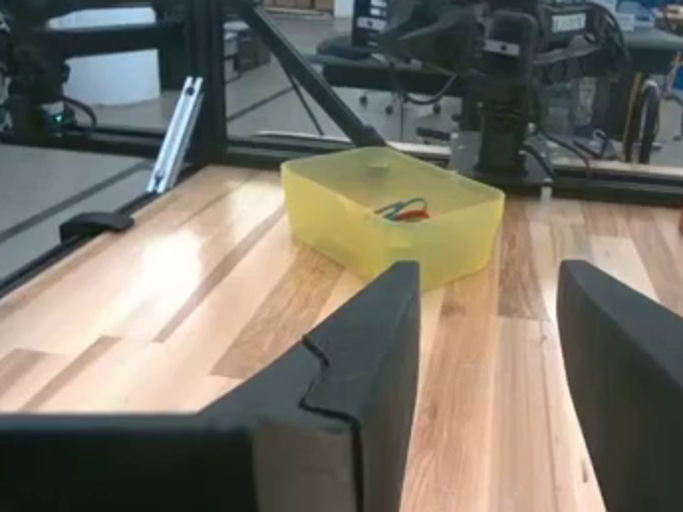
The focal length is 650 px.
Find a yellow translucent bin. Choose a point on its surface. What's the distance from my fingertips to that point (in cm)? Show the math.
Where the fingertips would meet: pixel (493, 284), depth ≈ 10.9 cm
Yellow translucent bin: pixel (437, 239), depth ≈ 50.7 cm
Ahead = object depth − fingertip depth = 50.7 − 10.9 = 39.8 cm
Right of the fingertips ≈ -0.5 cm
Down from the fingertips ≈ 3.2 cm
Total distance = √(ahead² + right² + down²) = √(39.8² + (-0.5)² + 3.2²) = 39.9 cm
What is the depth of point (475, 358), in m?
0.438
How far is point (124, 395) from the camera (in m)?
0.377
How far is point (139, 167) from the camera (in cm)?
76.6
